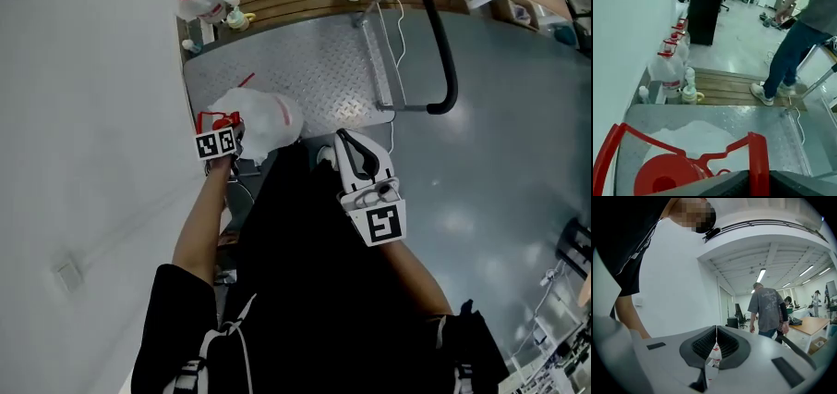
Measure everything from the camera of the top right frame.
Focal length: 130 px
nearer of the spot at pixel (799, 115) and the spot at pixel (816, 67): the spot at pixel (799, 115)
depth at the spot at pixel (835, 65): 0.5 m
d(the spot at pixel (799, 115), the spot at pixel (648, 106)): 1.3 m
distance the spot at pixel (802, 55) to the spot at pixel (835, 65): 1.4 m
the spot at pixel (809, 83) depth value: 1.9 m
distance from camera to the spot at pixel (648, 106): 0.8 m
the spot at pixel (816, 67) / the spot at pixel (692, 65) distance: 2.7 m
